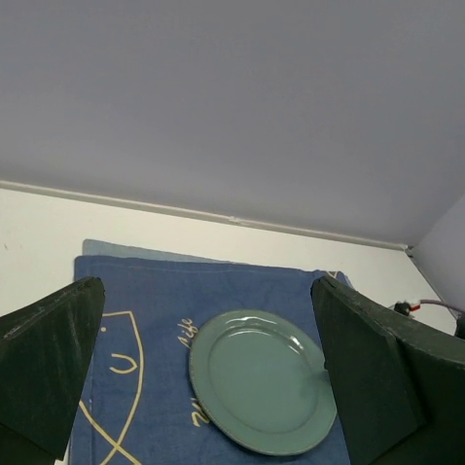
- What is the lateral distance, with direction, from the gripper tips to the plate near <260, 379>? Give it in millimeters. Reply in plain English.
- Seen from the wrist camera, the plate near <260, 379> is offset from the fingertips by 59 mm right.
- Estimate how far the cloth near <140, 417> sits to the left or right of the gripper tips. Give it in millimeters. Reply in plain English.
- Taken left-right from the claw, the cloth near <140, 417> is located 90 mm left.
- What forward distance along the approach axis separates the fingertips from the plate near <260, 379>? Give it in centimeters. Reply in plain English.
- Measured along the approach axis, the fingertips are short of the plate near <260, 379> by 10.1 cm.
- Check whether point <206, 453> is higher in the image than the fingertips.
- No.
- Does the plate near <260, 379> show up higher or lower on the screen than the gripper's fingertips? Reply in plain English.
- The plate near <260, 379> is lower in the picture.
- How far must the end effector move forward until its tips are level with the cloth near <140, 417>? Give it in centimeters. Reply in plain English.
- To be level with the cloth near <140, 417>, the gripper must still advance 3.4 cm.
